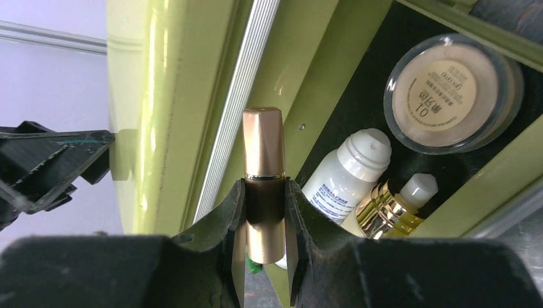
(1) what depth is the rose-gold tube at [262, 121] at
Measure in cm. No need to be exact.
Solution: about 12 cm
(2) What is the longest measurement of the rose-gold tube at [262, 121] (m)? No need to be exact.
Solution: about 0.07 m
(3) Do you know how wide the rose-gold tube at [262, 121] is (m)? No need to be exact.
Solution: about 0.02 m
